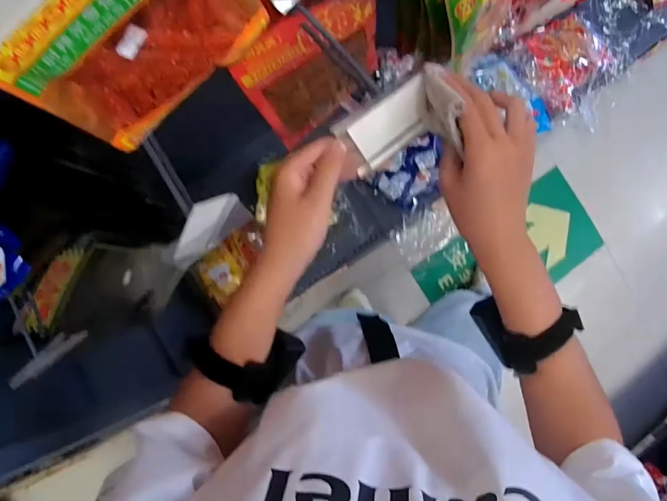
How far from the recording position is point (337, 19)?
406 mm

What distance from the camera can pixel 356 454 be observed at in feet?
0.771

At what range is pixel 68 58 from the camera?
0.209 m

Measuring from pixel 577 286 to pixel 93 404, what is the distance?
1.277 meters

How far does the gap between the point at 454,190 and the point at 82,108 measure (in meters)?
0.274

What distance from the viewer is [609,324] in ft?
3.744

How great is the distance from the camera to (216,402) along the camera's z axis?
32.2 cm

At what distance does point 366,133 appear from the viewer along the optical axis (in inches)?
12.97

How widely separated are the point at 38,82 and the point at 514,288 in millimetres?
358

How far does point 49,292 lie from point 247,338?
286 millimetres

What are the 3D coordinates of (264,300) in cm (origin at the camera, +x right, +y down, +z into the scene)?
(-5.1, 3.8, 32.7)

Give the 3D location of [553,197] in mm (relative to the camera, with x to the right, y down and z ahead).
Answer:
(689, -168, 1251)

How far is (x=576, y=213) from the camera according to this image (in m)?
1.240

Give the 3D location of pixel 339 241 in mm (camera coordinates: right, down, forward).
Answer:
(15, -24, 1145)

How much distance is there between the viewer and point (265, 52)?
0.394 m

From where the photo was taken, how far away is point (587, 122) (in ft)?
3.352
